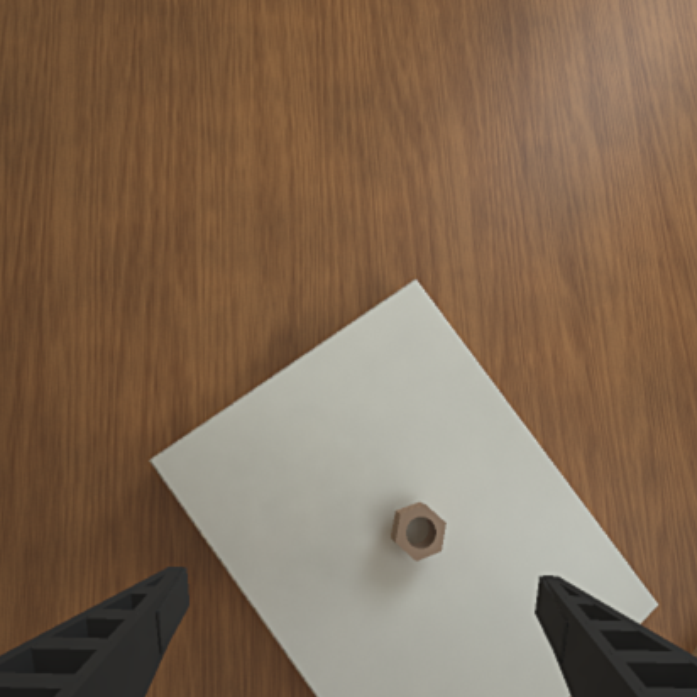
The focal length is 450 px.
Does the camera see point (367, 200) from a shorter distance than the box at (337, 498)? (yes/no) no
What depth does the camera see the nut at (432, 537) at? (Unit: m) Somewhere near 0.175 metres.
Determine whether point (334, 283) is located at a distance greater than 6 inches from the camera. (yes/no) yes
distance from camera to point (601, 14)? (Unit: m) Somewhere near 0.283 metres.
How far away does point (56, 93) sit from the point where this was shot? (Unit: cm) About 23.1 centimetres.
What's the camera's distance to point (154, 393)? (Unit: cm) 20.3 centimetres.
